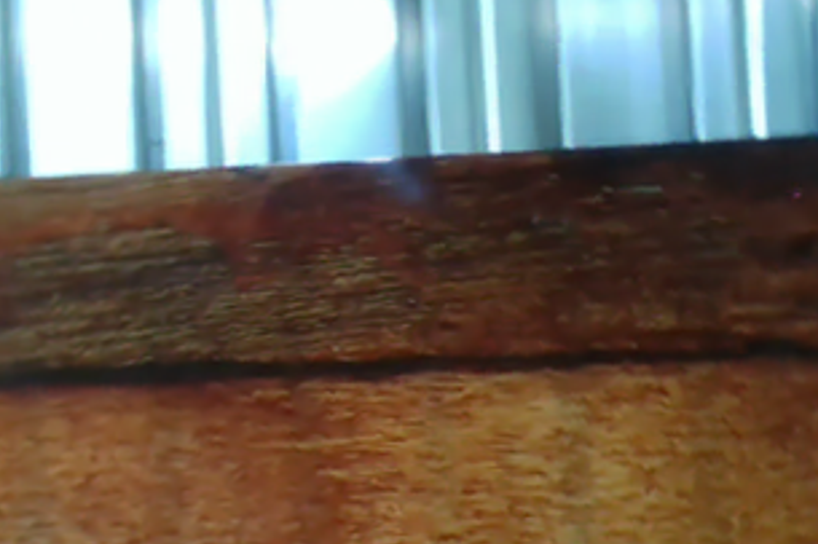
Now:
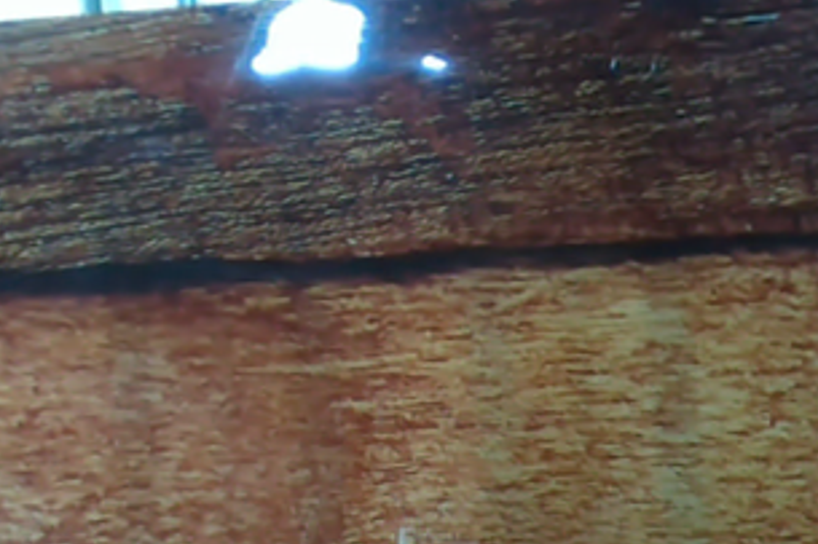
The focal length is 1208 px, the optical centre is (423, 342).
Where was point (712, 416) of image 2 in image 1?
[603, 486]
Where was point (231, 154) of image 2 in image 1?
[246, 280]
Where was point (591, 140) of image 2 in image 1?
[518, 277]
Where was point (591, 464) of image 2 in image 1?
[512, 521]
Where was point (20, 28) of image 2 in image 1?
[86, 181]
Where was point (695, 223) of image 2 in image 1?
[595, 341]
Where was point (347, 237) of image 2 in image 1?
[332, 345]
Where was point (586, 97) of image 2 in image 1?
[515, 244]
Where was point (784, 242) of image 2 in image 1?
[660, 357]
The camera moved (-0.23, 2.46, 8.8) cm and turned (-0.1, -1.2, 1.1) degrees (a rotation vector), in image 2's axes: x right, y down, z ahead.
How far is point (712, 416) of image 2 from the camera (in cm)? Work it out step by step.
Match in image 1: (603, 486)
Lens distortion: small
With the camera's turn undone = (603, 486) rotated by (0.1, 1.2, -1.1) degrees = (632, 481)
Disparity in x = 632 - 712 = -80 px
Pixels from centre = 632 - 423 = 209 px
Depth = (focal length * move right - pixels from centre * move ahead) / disparity = (1208 * (-0.23) - 209 * 8.8) / (-80) = (-277.84 - 1839.2) / (-80) = -2117.04 / (-80) = 26.5 cm
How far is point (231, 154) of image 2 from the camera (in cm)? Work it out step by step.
Match in image 1: (246, 280)
Lens distortion: small
With the camera's turn undone = (246, 280) rotated by (0.1, 1.2, -1.1) degrees = (271, 281)
Disparity in y = 281 - 154 = 127 px
Pixels from centre = 281 - 342 = -61 px
Depth = (focal length * move down - pixels from centre * move ahead) / disparity = (1208 * 2.46 - (-61) * 8.8) / 127 = (2971.68 - (-536.8)) / 127 = 3508.48 / 127 = 27.6 cm
